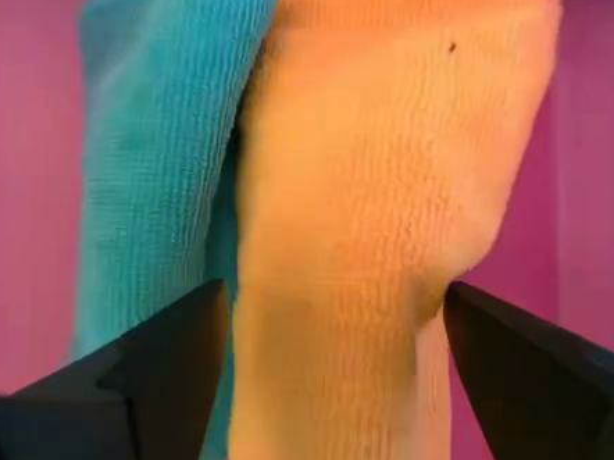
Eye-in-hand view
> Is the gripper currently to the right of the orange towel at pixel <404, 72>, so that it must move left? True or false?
False.
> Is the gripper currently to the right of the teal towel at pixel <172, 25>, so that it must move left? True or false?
True.
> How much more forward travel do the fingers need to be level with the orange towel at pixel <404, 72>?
19 mm.
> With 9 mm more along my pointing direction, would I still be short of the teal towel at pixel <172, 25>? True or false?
True.
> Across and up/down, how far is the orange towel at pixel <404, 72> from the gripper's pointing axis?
Right: 15 mm; up: 52 mm.
